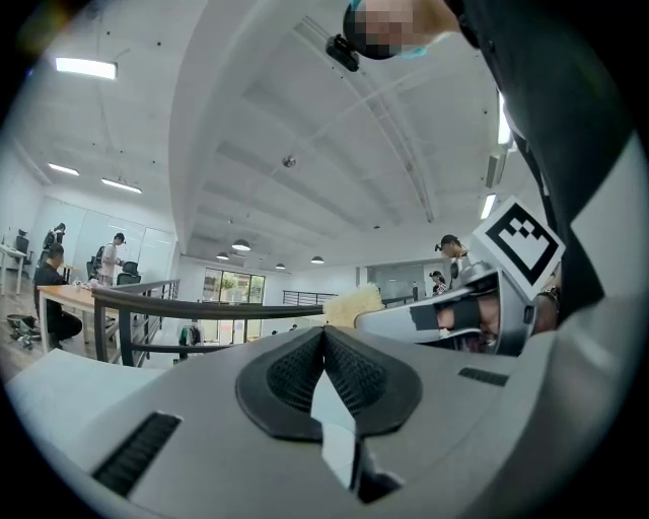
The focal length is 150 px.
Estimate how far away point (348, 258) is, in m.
5.849
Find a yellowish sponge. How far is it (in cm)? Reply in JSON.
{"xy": [354, 303], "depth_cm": 16.4}
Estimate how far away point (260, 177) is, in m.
3.228
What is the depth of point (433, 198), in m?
3.378
